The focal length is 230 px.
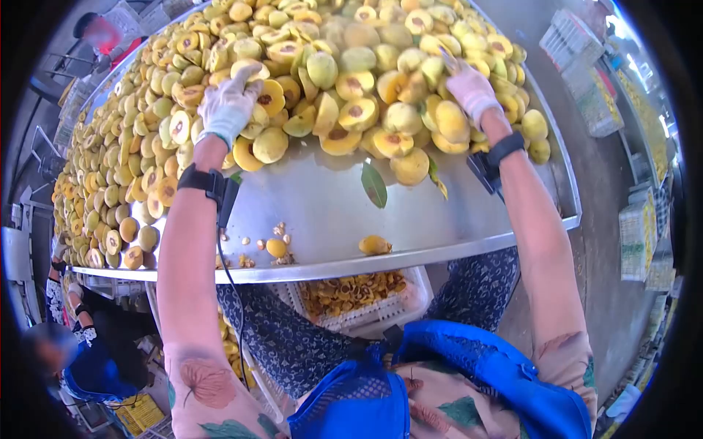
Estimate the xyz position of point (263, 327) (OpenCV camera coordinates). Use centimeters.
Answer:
(-14.1, 19.2, 34.1)

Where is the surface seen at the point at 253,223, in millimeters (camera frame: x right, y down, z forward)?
(-160, 11, 373)

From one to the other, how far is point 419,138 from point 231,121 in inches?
11.69

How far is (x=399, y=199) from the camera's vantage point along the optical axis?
15.47 inches

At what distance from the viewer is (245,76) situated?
0.27m

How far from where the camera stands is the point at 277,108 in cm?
31.9

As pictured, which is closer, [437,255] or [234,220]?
[437,255]

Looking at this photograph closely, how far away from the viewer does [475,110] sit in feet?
0.84

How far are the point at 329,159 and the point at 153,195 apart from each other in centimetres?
39.3

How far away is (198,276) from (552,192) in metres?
0.65

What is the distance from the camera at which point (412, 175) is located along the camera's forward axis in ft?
1.14

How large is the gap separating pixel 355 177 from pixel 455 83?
0.785ft

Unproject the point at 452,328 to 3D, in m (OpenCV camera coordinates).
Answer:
(0.126, 0.130, 0.217)

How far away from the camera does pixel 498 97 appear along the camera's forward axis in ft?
1.01

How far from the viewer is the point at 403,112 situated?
1.028ft

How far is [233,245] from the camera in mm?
364

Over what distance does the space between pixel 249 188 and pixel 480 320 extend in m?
0.47

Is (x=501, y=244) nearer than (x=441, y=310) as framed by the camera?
Yes

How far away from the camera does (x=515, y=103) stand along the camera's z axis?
0.992ft

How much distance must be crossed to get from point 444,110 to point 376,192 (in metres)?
0.17
